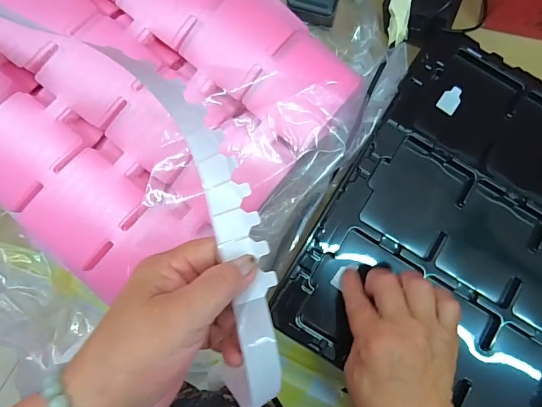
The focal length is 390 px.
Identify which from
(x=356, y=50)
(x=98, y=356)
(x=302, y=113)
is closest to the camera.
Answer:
(x=98, y=356)

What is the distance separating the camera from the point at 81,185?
1.210 ft

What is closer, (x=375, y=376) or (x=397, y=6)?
(x=375, y=376)

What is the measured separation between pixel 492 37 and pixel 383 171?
0.24 m

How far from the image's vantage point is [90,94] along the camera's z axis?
38.1cm

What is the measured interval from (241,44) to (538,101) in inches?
11.68

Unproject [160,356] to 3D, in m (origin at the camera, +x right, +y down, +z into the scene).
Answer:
(-0.054, 0.076, 0.206)

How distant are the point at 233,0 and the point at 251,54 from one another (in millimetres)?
60

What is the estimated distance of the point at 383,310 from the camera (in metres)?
0.30

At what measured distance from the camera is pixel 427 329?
0.943 feet

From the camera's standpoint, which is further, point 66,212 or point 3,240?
point 3,240

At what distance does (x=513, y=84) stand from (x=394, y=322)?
0.869 ft

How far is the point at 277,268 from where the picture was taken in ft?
1.28

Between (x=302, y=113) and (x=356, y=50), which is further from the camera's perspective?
(x=356, y=50)

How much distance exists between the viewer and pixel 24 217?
1.212 ft

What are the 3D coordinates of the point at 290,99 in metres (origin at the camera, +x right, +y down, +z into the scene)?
(0.020, -0.097, 0.357)

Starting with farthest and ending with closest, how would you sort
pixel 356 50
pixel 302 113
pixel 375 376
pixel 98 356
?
pixel 356 50 > pixel 302 113 > pixel 375 376 > pixel 98 356

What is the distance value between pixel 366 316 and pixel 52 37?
0.38 meters

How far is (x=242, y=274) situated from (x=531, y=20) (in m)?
0.42

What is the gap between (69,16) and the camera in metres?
0.38

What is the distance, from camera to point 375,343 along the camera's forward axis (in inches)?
11.21

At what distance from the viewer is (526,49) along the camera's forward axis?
50.0cm

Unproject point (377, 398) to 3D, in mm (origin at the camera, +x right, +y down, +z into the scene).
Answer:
(77, 138, 282)
